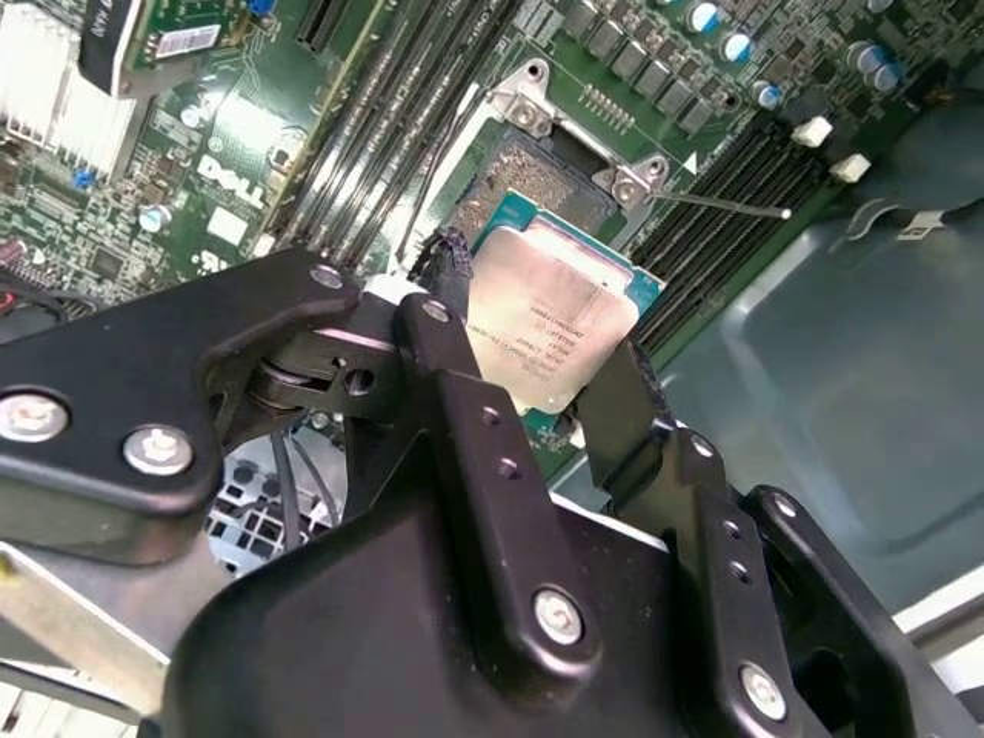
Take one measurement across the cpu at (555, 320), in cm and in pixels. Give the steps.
True size ≈ 4.1 cm
Edge pixels: (474, 269), (608, 354)
Size in pixels = √((608 - 474)² + (354 - 269)²) = 159 px
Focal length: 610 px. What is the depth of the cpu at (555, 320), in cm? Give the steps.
Distance = focal length · true size / size in pixels = 610 · 4.1 / 159 = 15.7 cm
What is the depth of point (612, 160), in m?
0.22
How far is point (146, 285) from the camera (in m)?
0.26
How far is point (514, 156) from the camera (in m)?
0.22
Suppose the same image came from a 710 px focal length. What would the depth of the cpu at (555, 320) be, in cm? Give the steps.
Distance = focal length · true size / size in pixels = 710 · 4.1 / 159 = 18.3 cm
